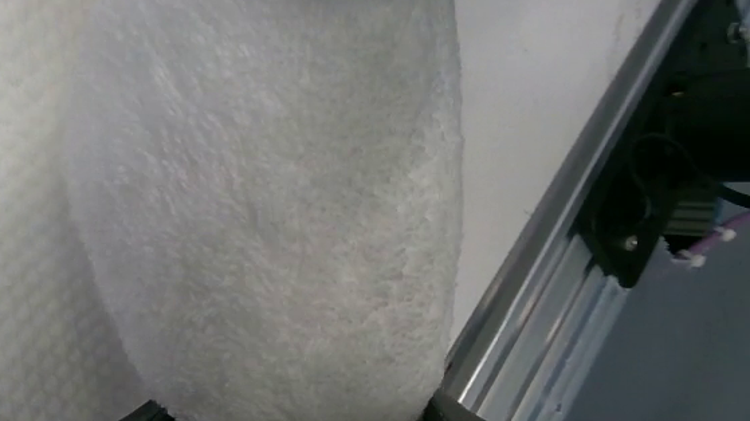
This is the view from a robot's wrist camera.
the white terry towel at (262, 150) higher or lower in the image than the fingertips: Higher.
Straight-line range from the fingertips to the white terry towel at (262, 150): 8cm.
